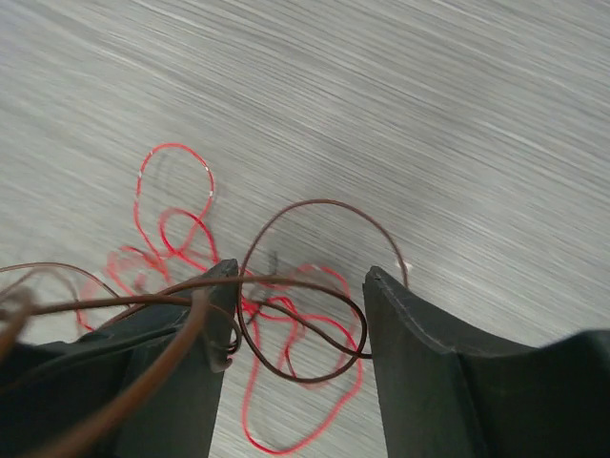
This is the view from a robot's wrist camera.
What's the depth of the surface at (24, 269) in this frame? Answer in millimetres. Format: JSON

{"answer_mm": 233}

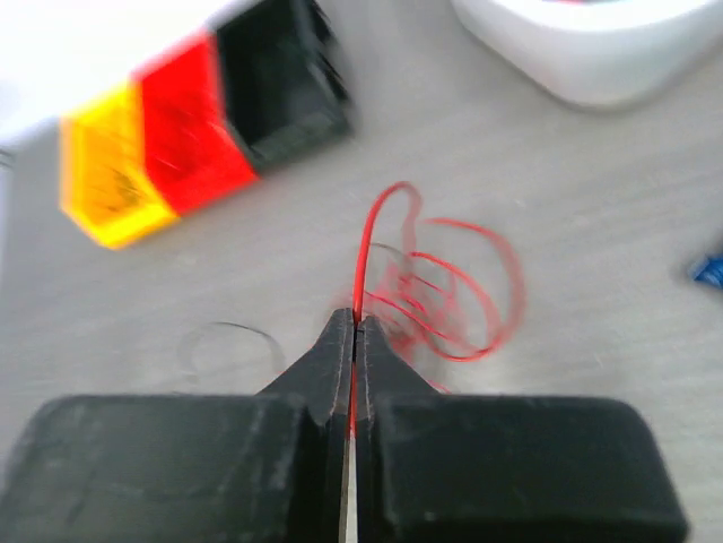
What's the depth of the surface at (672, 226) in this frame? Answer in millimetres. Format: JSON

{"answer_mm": 336}

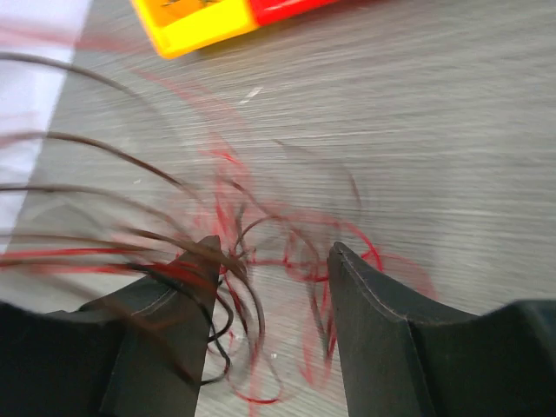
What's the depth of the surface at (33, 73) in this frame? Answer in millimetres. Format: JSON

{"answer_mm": 569}

